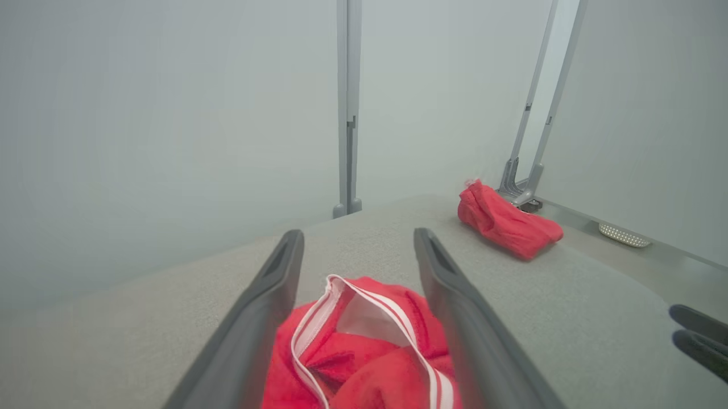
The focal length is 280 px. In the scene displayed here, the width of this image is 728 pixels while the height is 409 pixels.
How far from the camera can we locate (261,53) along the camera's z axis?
1.903 ft

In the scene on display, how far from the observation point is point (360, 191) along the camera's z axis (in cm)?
90.4

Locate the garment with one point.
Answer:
[364, 353]

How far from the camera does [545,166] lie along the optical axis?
124.0 cm

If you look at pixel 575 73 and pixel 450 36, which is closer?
pixel 450 36

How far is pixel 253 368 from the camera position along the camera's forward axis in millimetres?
62

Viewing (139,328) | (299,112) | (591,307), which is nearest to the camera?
(139,328)

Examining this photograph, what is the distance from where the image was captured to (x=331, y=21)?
0.63 m

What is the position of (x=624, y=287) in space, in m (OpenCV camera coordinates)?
(0.372, 0.100, 0.385)

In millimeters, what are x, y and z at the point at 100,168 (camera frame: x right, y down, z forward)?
(-489, -93, 501)

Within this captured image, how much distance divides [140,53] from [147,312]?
450mm

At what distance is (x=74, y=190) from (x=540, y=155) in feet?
5.06

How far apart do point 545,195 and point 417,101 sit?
82.4 centimetres

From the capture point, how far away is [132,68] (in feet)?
1.54

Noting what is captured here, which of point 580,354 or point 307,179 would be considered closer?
point 580,354

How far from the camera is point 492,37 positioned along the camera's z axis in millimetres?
944

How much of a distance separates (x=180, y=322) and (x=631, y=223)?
1.45 m

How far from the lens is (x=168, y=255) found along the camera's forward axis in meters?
0.64
